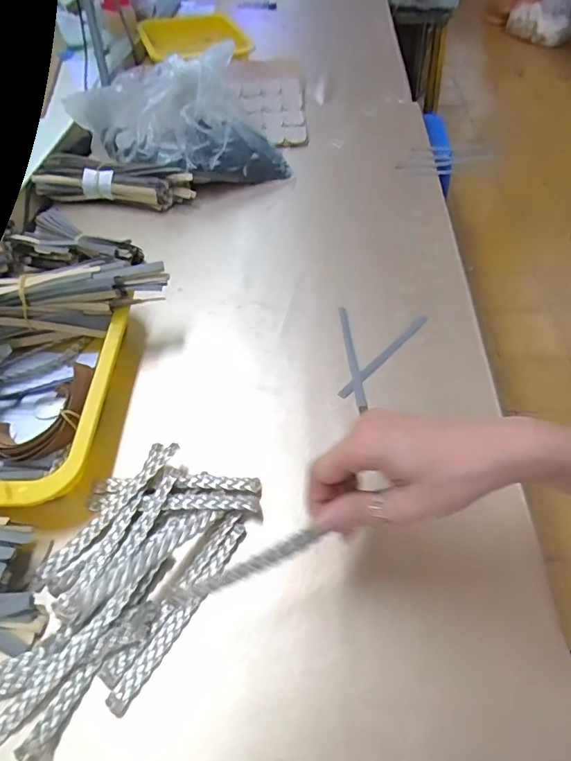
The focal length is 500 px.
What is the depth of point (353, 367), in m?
0.48
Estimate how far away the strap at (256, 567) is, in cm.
29.8
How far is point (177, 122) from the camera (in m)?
0.62
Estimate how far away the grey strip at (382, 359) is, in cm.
47.9
